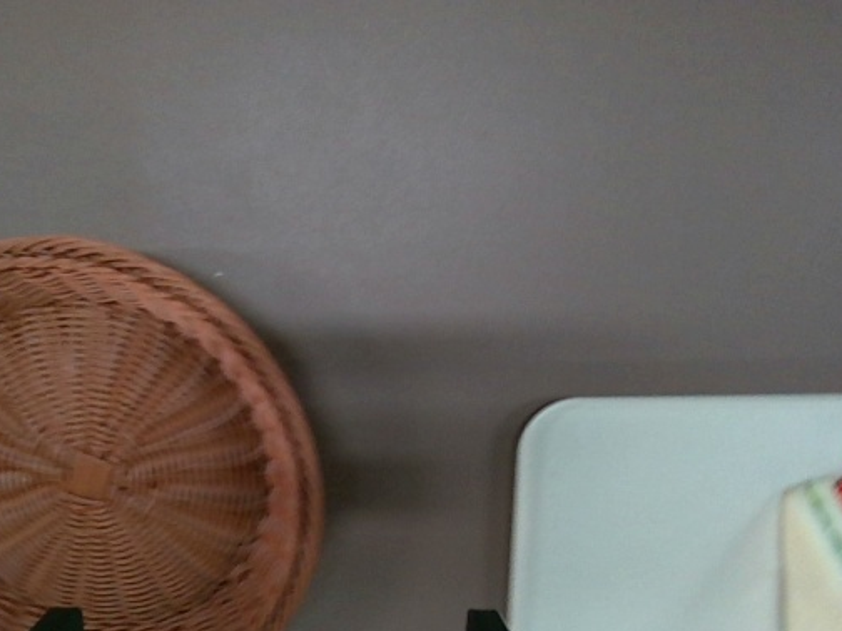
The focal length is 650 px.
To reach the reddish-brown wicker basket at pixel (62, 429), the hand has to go left.
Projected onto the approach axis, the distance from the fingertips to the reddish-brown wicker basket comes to 25 centimeters.
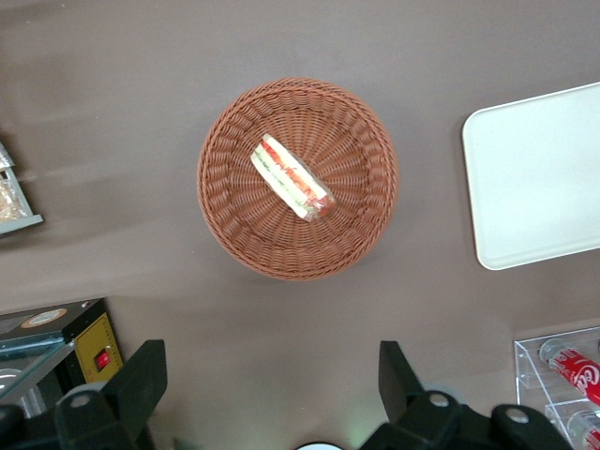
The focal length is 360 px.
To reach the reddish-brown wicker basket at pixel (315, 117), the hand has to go right.
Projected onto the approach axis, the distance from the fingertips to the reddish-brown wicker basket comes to 42 centimeters.
